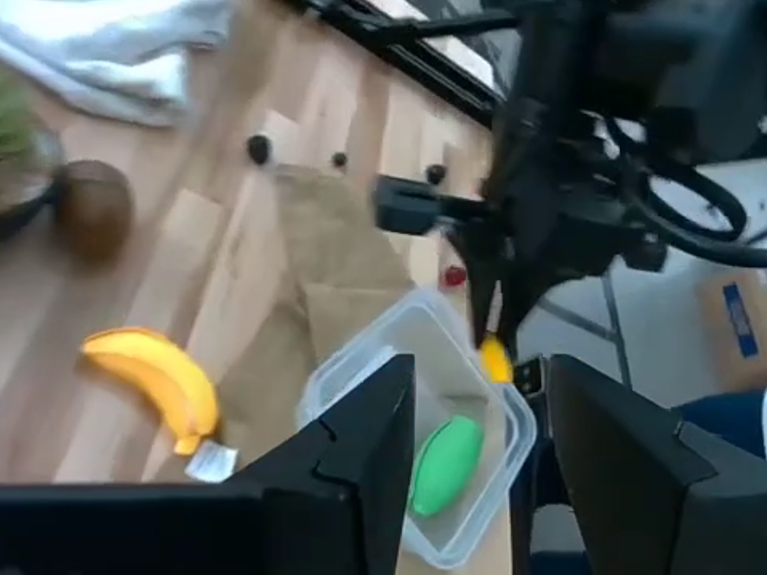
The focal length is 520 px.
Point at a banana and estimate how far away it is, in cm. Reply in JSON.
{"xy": [132, 351], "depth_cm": 32.9}
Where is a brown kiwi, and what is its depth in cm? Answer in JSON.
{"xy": [93, 205], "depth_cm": 33.6}
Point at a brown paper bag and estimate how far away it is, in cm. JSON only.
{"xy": [346, 281], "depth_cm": 49.4}
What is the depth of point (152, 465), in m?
0.33
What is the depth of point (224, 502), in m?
0.03
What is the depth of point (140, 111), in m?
0.43
